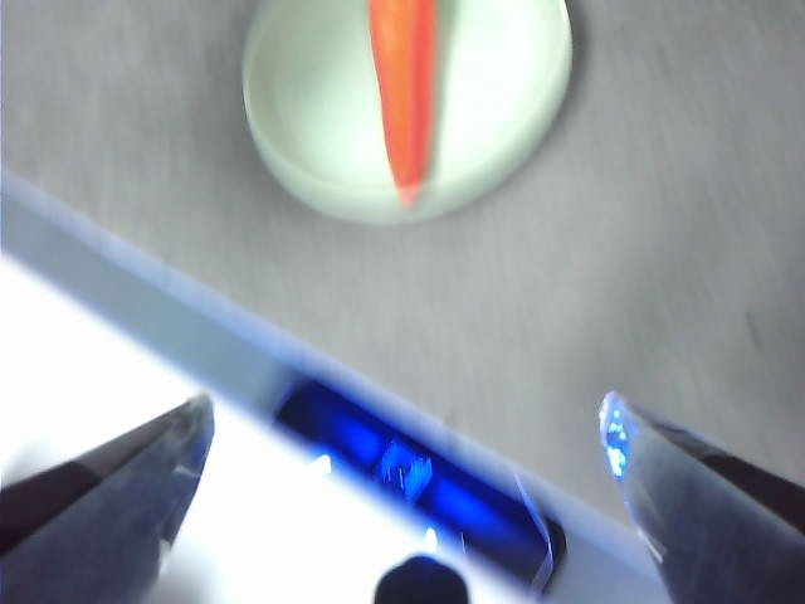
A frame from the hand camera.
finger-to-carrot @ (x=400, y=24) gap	28.3 cm
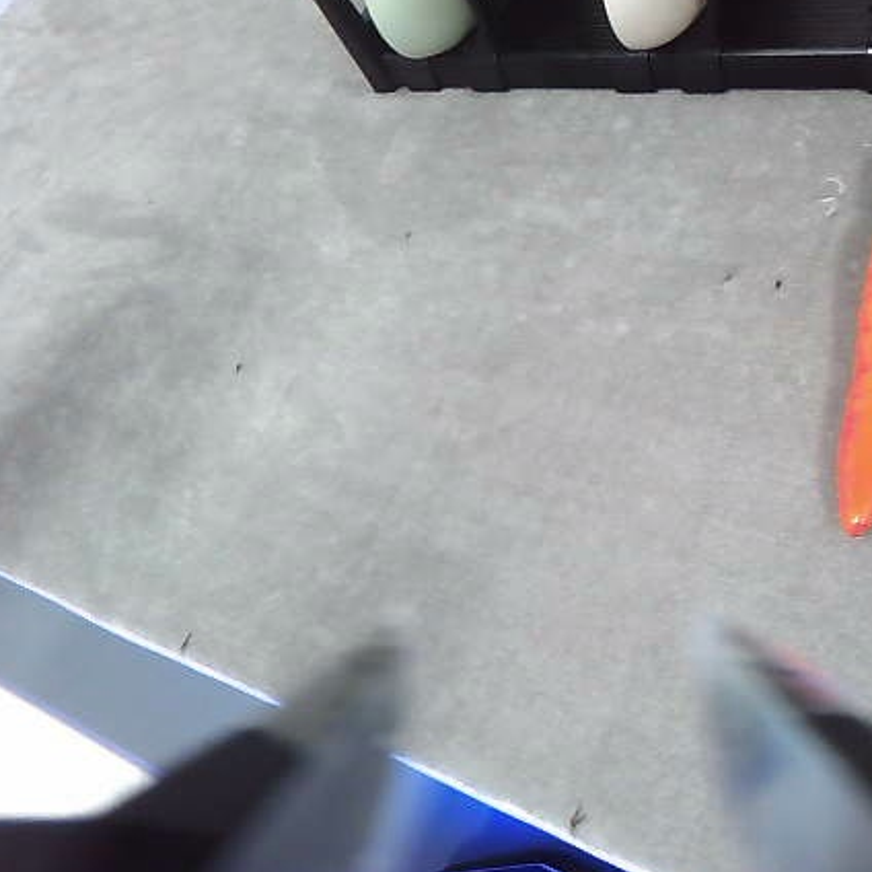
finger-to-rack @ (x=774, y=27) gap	44.2 cm
